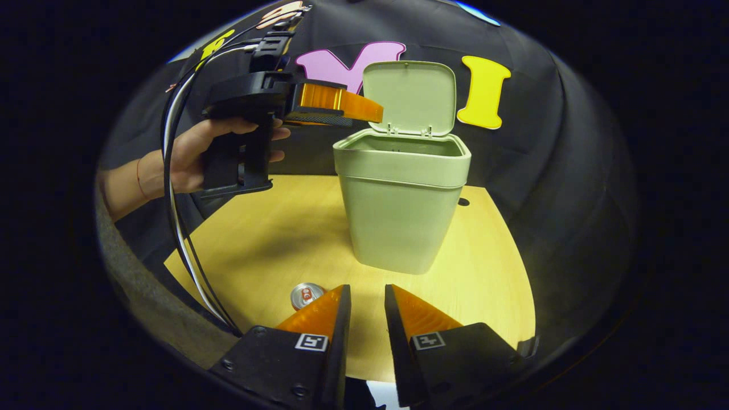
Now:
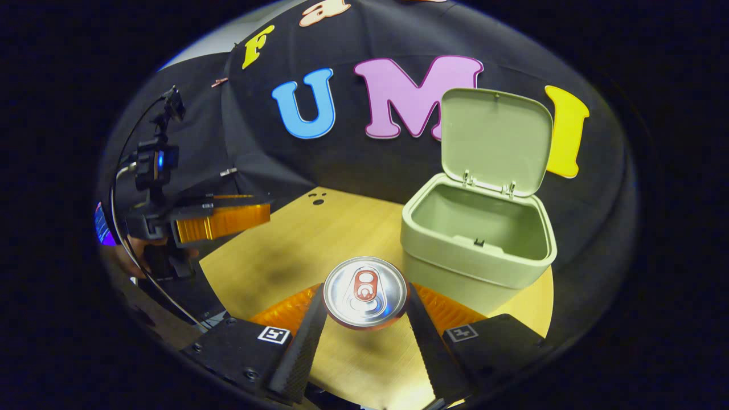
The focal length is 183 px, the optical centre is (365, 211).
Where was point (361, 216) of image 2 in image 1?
[308, 191]
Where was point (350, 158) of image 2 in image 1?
[292, 140]
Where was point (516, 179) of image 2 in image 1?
[432, 123]
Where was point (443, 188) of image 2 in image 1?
[371, 140]
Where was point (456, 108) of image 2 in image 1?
[374, 77]
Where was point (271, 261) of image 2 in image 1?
[232, 242]
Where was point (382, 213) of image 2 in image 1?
[327, 185]
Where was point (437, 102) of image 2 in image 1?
[364, 80]
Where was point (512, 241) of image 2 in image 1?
hidden
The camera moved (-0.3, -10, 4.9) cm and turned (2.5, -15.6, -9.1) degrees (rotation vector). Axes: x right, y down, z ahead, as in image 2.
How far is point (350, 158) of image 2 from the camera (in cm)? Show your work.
In image 1: (292, 140)
Lens distortion: too large to triangulate
Depth by eye: about 65.3 cm
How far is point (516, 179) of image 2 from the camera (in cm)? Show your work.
In image 1: (432, 123)
Lens distortion: too large to triangulate
Depth by eye: about 22.5 cm
